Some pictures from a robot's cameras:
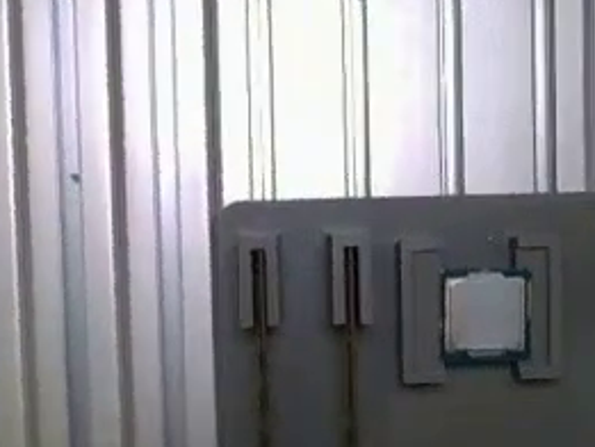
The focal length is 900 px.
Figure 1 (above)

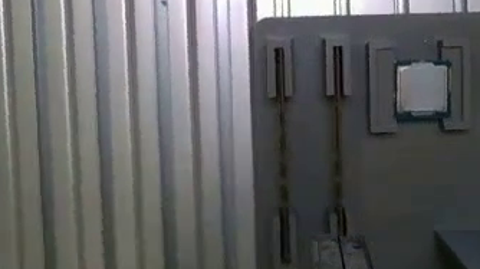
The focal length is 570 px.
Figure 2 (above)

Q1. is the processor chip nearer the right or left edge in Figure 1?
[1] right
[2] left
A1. 1

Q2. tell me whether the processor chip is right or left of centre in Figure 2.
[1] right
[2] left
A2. 1

